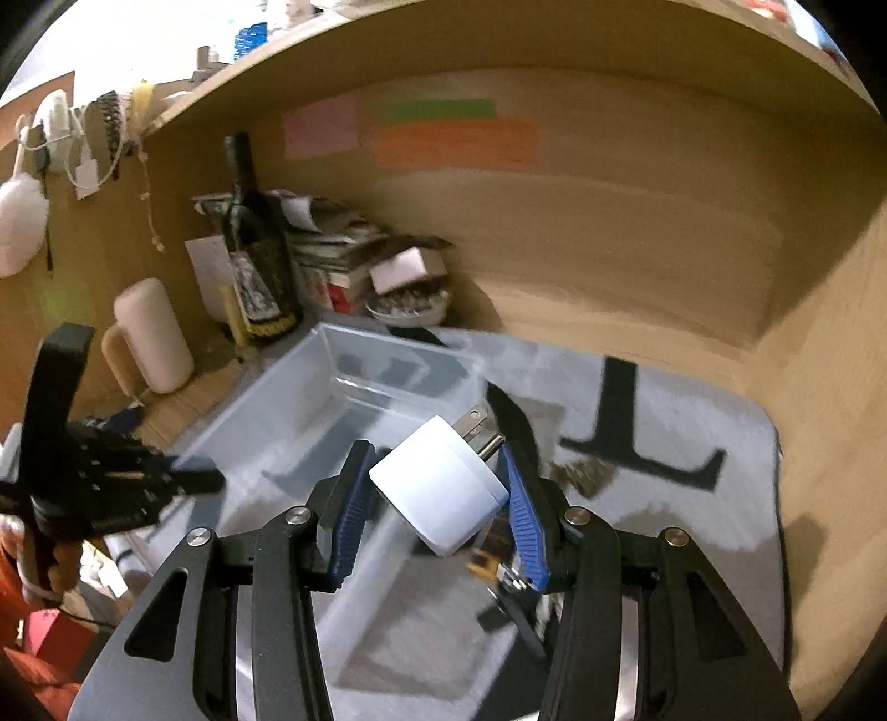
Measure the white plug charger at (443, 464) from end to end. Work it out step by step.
Actual size ≈ 3.8 cm
Edges: (414, 431), (491, 519)
Apparent size = √((491 - 414)² + (519 - 431)²) = 117 px
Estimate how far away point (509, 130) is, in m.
0.311
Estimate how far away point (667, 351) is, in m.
0.372
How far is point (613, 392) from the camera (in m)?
0.323
